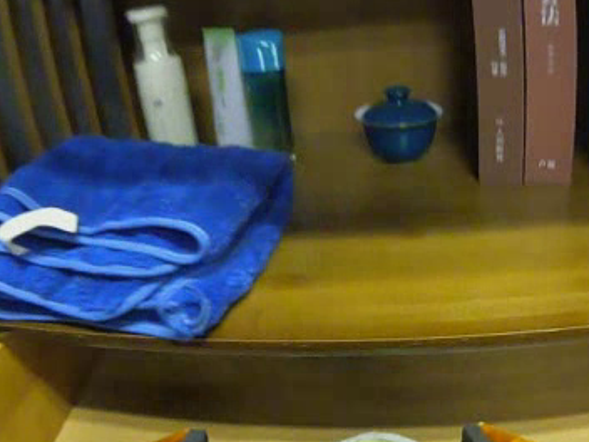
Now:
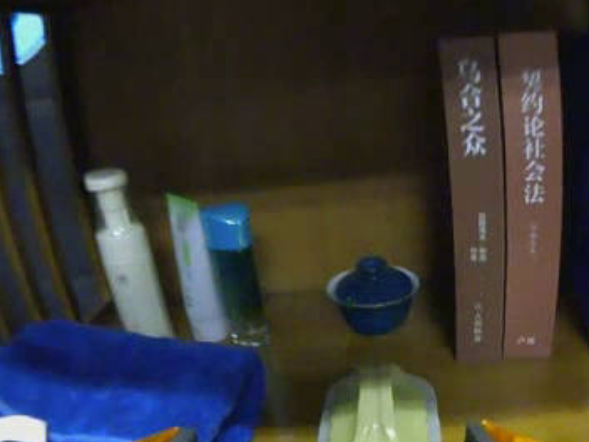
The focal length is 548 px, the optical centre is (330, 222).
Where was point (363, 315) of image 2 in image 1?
[389, 135]
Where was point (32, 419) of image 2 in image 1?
[63, 211]
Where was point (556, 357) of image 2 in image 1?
[576, 186]
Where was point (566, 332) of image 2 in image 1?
[585, 165]
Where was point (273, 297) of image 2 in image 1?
[303, 136]
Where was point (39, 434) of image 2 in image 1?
[69, 224]
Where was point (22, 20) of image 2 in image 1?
out of view
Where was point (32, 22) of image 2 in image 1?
out of view
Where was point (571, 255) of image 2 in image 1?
out of view
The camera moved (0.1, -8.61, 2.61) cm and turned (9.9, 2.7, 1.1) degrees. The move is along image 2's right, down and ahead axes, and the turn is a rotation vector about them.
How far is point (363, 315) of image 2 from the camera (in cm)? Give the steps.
In image 1: (389, 135)
Lens distortion: too large to triangulate
Depth ≈ 44.4 cm
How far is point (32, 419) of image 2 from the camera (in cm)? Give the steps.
In image 1: (63, 211)
Lens distortion: too large to triangulate
Depth ≈ 27.1 cm
